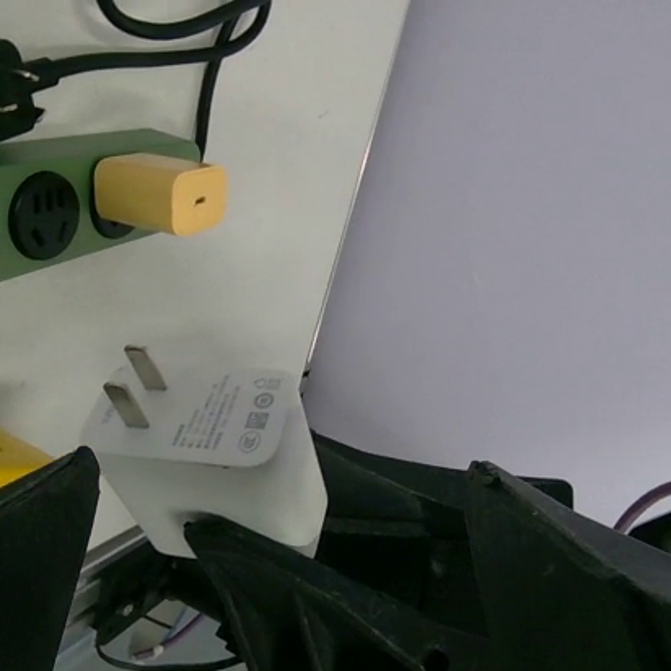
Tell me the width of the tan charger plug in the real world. About 0.032 metres
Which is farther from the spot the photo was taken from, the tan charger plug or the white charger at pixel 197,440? The tan charger plug
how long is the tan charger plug About 0.058 metres
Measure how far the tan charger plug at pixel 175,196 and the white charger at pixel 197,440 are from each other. About 0.147 metres
